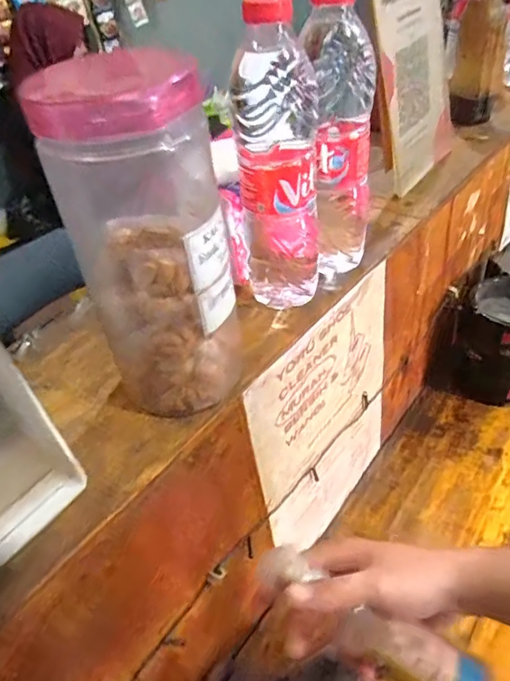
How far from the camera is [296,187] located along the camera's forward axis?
1.209ft

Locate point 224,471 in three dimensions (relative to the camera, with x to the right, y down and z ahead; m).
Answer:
(-0.023, 0.099, 0.405)

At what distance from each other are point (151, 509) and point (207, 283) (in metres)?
0.155

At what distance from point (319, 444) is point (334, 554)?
116 mm

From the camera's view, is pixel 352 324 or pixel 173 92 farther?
pixel 352 324

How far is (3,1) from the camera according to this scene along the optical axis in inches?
72.18

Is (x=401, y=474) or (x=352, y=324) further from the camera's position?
(x=401, y=474)

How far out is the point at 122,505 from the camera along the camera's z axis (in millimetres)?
330

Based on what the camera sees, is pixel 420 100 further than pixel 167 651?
Yes

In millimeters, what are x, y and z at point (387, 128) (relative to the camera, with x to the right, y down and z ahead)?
(138, -221, 531)

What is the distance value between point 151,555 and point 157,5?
255.3 centimetres

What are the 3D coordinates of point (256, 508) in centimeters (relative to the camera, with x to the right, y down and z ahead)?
(0.1, 14.4, 46.3)

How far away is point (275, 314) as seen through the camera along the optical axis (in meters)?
0.443

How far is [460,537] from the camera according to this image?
0.588 metres

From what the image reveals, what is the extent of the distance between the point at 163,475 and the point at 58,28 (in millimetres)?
1907

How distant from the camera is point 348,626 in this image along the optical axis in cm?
40.6

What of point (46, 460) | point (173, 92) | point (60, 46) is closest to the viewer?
point (173, 92)

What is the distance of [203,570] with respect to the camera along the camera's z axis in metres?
0.429

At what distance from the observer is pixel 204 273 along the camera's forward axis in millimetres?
306

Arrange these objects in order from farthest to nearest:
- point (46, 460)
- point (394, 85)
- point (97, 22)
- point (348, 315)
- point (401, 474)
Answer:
1. point (97, 22)
2. point (401, 474)
3. point (394, 85)
4. point (348, 315)
5. point (46, 460)

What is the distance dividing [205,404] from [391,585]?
189mm

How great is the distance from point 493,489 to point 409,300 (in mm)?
252

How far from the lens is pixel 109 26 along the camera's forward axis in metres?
2.074
